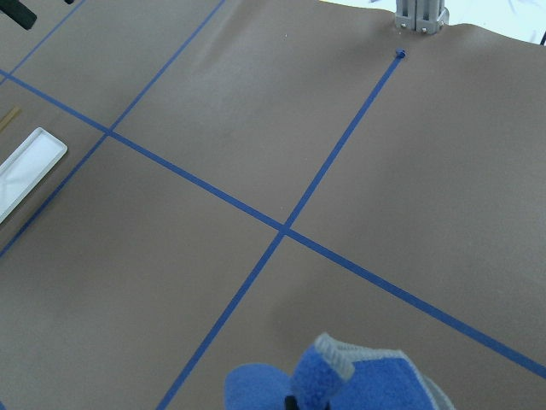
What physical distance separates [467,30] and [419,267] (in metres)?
0.376

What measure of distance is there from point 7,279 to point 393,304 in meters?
0.581

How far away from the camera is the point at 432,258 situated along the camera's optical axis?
44.9 centimetres

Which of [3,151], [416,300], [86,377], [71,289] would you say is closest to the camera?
[416,300]

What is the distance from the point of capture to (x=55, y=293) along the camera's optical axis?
0.578 metres

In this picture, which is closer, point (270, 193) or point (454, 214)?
point (454, 214)

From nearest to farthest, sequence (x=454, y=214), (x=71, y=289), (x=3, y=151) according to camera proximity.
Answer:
(x=454, y=214), (x=71, y=289), (x=3, y=151)

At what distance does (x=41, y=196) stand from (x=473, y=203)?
0.675m

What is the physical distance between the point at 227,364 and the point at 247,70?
46.9 cm

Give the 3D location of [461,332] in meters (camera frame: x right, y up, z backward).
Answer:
(0.194, -0.133, -0.406)

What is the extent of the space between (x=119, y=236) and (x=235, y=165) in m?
0.204

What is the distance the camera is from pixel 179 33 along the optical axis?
0.784 metres

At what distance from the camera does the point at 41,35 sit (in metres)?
0.944

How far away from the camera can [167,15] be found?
82.4 centimetres

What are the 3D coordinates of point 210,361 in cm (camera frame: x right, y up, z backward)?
(-7.5, -18.7, -46.7)

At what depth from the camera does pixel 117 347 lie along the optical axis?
510 mm

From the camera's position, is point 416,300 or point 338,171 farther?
point 338,171

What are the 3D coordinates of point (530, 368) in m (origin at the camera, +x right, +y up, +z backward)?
(0.245, -0.158, -0.376)

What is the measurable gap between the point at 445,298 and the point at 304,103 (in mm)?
344

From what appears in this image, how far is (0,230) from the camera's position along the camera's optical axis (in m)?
0.673

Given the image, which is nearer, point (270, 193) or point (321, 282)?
point (321, 282)

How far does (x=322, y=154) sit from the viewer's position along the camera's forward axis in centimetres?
55.6

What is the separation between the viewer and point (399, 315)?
0.430 m
